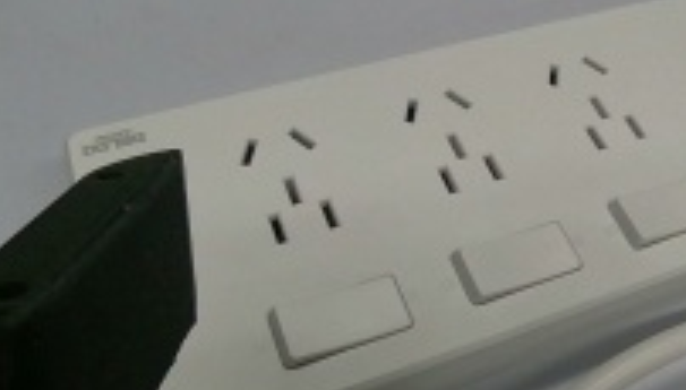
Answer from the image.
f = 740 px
### Length of the straight line joining the spot at pixel (385, 28) and the spot at pixel (657, 228)? [centimetres] No need to be exact. Leave out the unit.
12

### Farther one, the spot at pixel (657, 228) or the spot at pixel (62, 18)?
spot at pixel (62, 18)

### Please compute the straight-line distance between the spot at pixel (219, 45) and the spot at pixel (456, 89). [centimetres] No need to be exact. Leave out the unit.
8

### Tell me the distance between the spot at pixel (399, 184) and the spot at pixel (382, 266). [centimetres] No need to be exact. Leave out the unit.
2

### The spot at pixel (385, 28): more than 38 centimeters from the lens or not?
No

### Estimate how far from the lens the spot at pixel (382, 266) is. [centimetres] No need to be exact. Leave out the unit.
17

